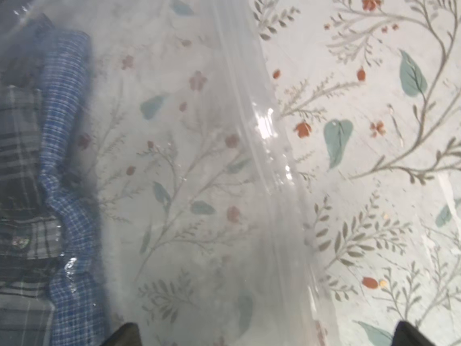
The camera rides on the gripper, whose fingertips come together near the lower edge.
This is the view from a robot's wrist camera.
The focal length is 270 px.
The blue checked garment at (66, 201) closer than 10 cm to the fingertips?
no

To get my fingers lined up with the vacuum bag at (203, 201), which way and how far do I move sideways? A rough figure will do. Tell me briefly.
For the vacuum bag at (203, 201): 5 cm left.

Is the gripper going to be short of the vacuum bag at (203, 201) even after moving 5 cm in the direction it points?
yes

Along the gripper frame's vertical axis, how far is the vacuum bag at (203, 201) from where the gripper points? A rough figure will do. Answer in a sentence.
You'd move 2 cm down.

